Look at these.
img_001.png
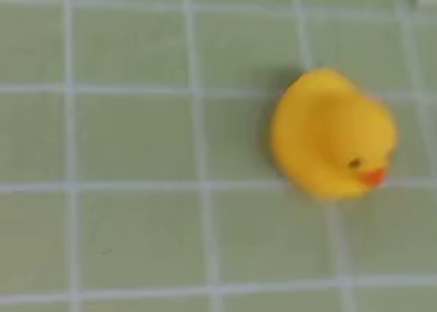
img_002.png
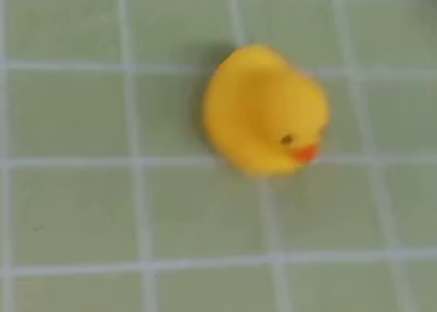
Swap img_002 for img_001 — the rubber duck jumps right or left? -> right
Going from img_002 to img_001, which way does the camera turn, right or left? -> left
